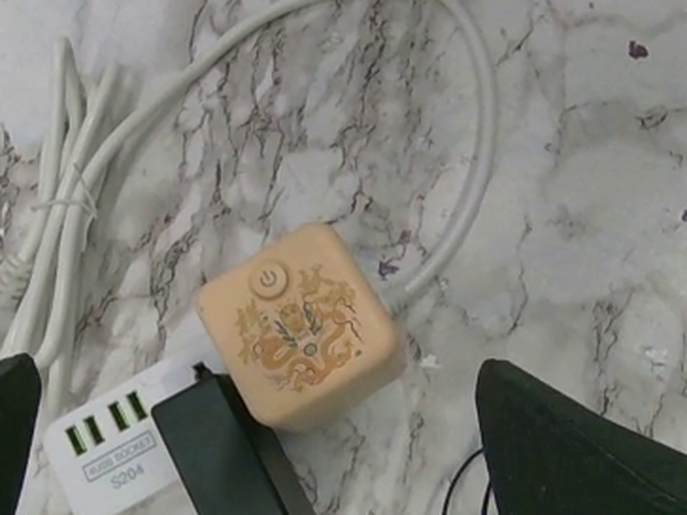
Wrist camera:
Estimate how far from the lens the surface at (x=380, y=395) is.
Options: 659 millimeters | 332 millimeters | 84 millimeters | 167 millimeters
332 millimeters
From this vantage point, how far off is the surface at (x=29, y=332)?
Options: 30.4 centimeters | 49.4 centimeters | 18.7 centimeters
30.4 centimeters
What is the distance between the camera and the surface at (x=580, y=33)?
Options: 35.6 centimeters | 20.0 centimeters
35.6 centimeters
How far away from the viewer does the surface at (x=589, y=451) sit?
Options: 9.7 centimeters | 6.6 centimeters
9.7 centimeters
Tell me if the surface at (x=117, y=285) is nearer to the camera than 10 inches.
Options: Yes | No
No
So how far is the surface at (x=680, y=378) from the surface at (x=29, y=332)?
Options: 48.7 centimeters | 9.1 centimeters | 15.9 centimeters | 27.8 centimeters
27.8 centimeters
